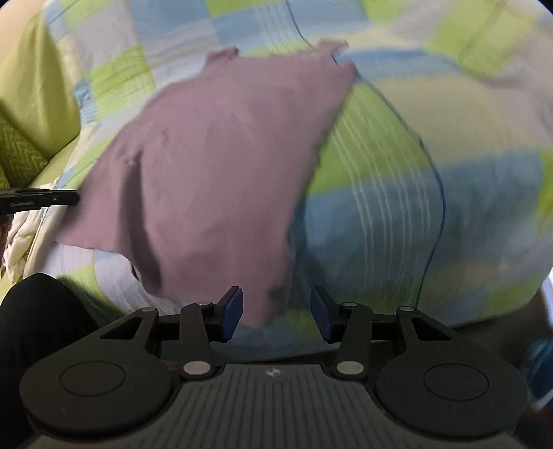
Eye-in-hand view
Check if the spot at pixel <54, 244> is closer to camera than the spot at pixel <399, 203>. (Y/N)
N.
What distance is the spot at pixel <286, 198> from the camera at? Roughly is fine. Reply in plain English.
About 232 millimetres.
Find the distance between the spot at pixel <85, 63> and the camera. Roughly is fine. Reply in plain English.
Approximately 429 millimetres.
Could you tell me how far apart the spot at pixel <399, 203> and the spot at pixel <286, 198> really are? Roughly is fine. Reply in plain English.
I'd say 104 millimetres.
